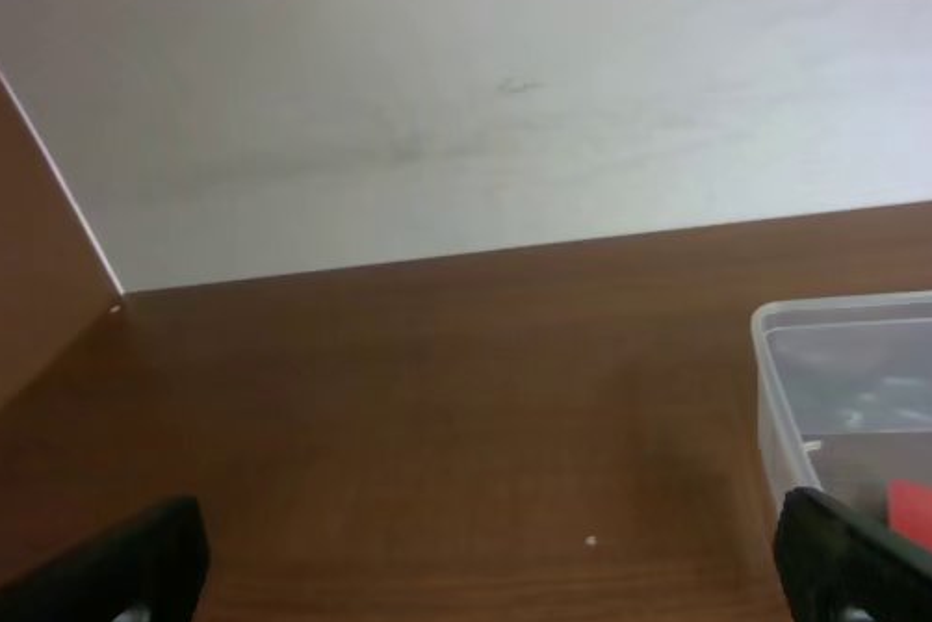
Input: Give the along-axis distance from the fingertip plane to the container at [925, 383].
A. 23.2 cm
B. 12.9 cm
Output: A
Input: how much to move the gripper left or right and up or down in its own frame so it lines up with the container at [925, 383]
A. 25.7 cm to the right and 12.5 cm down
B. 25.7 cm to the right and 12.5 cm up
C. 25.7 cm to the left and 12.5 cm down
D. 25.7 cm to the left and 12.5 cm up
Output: A
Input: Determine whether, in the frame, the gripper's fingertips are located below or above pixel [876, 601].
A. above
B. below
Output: A
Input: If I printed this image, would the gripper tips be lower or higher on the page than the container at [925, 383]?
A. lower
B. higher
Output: A
